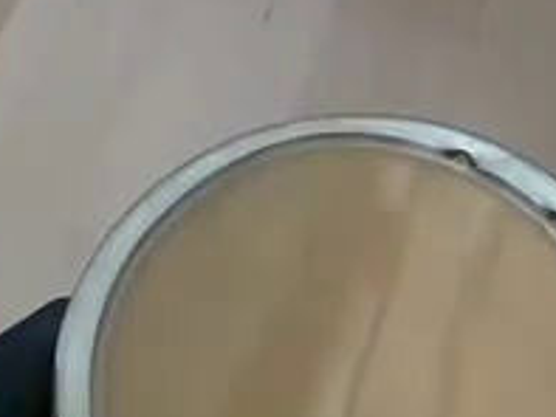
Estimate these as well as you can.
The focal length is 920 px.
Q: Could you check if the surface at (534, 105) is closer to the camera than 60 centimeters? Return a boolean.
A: True
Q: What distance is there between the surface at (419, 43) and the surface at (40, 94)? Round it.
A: About 12 centimeters
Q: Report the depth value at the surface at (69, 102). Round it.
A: About 28 centimeters
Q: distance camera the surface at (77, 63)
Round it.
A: About 28 centimeters
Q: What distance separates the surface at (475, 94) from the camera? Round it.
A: About 29 centimeters
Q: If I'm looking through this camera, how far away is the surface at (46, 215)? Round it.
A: About 26 centimeters
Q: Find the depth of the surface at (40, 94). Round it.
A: About 28 centimeters
